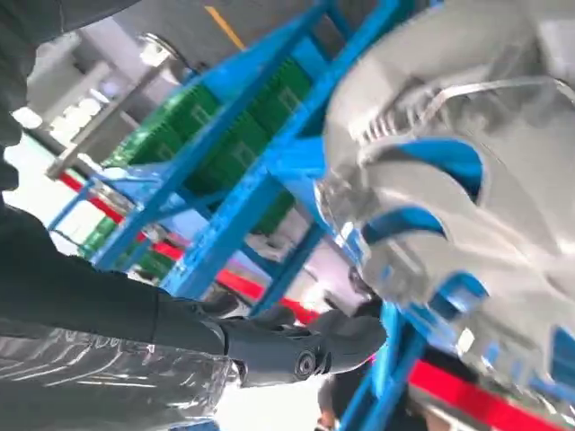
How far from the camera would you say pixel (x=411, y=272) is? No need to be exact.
36 centimetres.
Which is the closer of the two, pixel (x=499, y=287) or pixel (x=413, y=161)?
Pixel (x=413, y=161).
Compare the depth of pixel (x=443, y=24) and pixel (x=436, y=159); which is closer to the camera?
Pixel (x=443, y=24).
